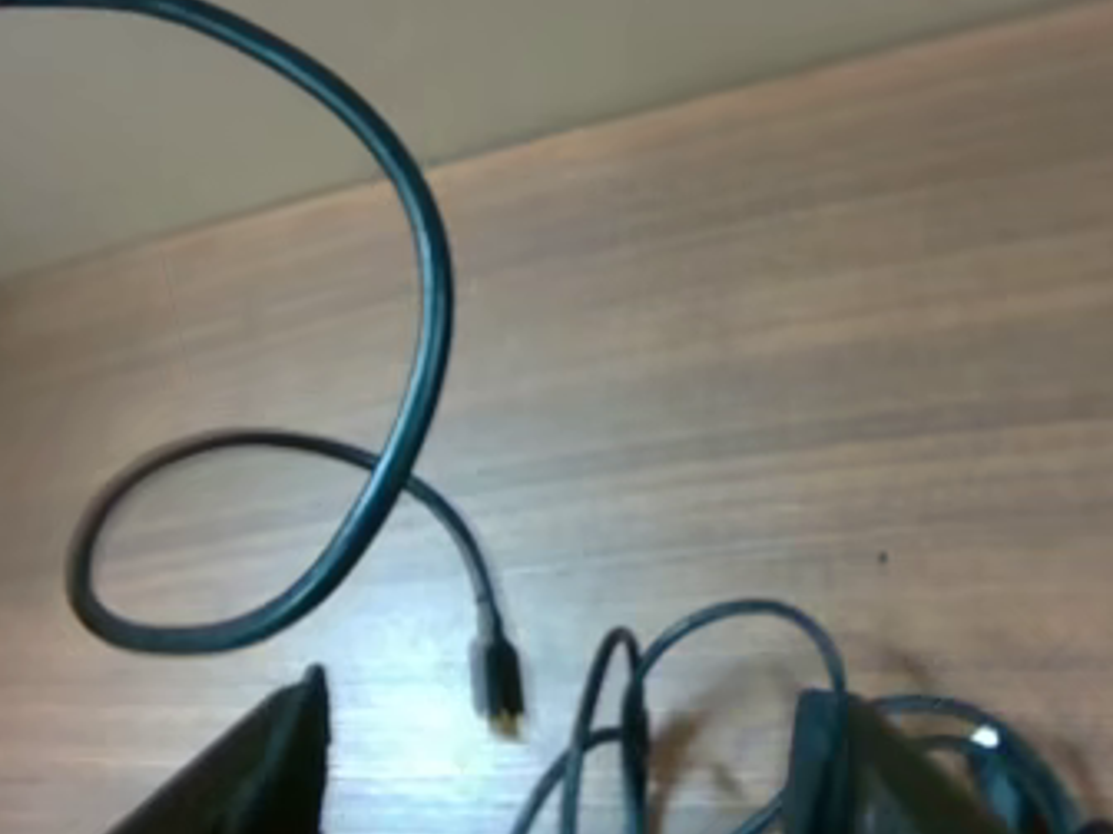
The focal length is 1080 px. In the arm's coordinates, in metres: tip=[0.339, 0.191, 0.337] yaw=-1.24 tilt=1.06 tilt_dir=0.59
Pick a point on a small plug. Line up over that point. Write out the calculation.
Small plug: pixel (498, 666)
Where the gripper would land: below the image
Gap right in the image ≈ -0.202 m
Gap up in the image ≈ 0.124 m
Image right, in the arm's axes = (cos(yaw), sin(yaw)) = (cos(-1.24), sin(-1.24)) = (0.325, -0.946)
Image up, in the arm's axes = (-sin(yaw), cos(yaw)) = (0.946, 0.325)
Move = gap right · image right + gap up · image up = -0.202 · (0.325, -0.946) + 0.124 · (0.946, 0.325) = (0.052, 0.231) m
Goal = tip + move = (0.339, 0.191) + (0.052, 0.231) = (0.391, 0.422) m
Distance to move = √(0.052² + 0.231²) = 0.237 m
Lined up before moving (within 0.02 m)? 0.237 ≥ 0.02, so no
